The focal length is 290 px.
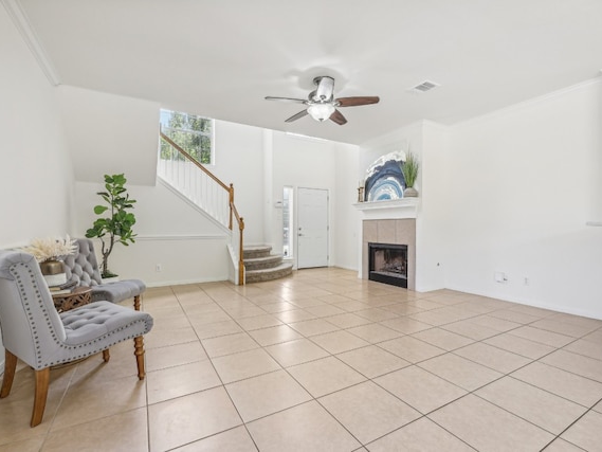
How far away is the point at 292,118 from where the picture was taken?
4.07 metres

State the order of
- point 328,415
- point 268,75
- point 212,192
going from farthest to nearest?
1. point 212,192
2. point 268,75
3. point 328,415

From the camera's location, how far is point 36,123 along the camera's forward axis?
10.4 feet

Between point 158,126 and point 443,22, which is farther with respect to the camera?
point 158,126

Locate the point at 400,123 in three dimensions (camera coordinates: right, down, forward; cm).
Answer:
(177, -183, 516)

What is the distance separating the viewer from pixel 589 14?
7.92 feet

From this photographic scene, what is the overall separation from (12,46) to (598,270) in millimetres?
6490

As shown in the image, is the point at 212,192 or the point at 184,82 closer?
the point at 184,82

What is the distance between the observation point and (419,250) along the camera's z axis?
5.11 m

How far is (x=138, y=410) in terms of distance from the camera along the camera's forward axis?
1.88 m

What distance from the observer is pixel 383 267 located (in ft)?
20.1

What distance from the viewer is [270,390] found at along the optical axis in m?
2.08

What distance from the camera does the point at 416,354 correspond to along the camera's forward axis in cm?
263

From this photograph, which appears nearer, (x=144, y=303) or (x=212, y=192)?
(x=144, y=303)

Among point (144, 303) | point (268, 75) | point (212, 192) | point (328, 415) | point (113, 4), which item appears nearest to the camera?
point (328, 415)

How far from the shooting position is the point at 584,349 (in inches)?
105

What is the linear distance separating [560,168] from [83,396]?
18.4ft

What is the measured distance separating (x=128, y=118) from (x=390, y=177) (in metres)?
4.56

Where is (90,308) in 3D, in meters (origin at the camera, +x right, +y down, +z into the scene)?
(-1.68, 0.66, 2.38)

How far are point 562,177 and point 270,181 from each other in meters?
5.61

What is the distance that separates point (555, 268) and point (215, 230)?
5.72 m

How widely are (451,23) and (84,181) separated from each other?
583cm

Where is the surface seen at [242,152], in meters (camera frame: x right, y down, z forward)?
(-1.47, -1.87, 7.51)
